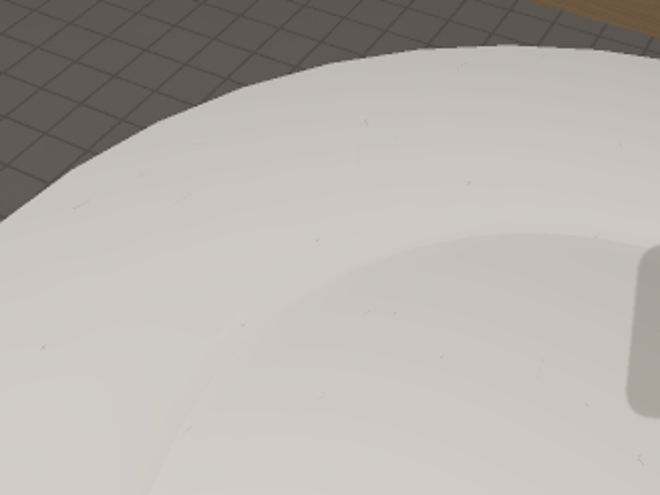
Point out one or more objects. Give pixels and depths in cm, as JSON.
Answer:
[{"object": "plate", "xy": [407, 465], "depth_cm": 13.4}]

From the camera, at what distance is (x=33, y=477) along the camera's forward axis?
128 millimetres

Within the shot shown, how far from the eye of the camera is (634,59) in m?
0.197

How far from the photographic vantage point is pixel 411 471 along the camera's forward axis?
0.133 meters

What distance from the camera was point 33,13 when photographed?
243 millimetres

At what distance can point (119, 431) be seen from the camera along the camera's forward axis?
137 millimetres

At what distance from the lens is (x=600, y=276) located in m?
0.163

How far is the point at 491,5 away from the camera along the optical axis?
9.54 inches

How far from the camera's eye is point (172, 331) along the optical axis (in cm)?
15.1
